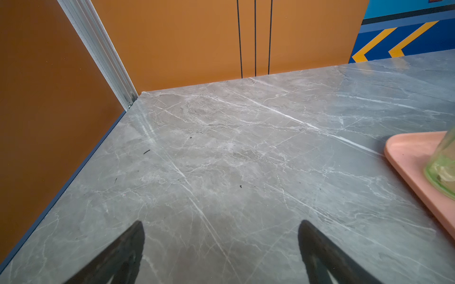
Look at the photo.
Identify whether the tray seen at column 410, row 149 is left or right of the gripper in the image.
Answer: right
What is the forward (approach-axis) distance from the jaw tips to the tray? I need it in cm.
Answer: 11 cm
